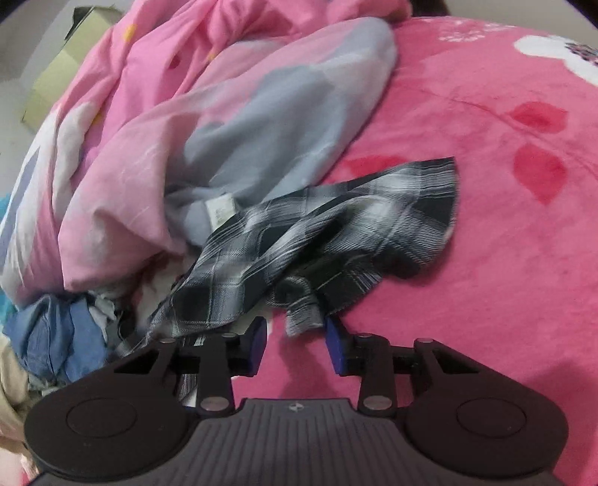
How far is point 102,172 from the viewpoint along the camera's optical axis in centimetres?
21.8

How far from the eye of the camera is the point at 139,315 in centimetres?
31.2

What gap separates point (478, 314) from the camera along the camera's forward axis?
108mm

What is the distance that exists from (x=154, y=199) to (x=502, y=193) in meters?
0.27

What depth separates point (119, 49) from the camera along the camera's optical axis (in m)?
0.33

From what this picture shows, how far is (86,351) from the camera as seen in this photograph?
323mm

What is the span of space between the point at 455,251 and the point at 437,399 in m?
0.10

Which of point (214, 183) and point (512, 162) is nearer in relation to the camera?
point (512, 162)

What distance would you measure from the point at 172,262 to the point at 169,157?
0.14 meters

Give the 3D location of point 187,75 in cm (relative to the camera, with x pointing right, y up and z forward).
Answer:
(-18.7, 30.4, 37.2)

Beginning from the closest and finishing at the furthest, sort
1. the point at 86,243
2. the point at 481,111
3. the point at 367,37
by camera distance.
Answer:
the point at 481,111, the point at 86,243, the point at 367,37

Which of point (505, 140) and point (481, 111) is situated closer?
point (505, 140)

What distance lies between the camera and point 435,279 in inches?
5.22

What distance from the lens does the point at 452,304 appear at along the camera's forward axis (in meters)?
0.12

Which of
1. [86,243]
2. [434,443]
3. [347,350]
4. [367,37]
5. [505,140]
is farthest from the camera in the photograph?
[367,37]

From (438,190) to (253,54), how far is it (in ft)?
1.39

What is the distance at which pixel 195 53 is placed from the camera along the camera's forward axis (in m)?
0.37

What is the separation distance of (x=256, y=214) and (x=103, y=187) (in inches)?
6.14

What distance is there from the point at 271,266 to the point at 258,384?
7.6cm

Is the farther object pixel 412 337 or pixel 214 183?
pixel 214 183

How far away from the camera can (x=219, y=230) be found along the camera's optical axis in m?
0.22

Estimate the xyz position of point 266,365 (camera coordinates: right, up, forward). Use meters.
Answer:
(-0.020, -0.068, 0.166)

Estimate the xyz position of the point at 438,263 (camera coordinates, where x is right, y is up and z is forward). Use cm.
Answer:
(7.5, -0.4, 13.6)
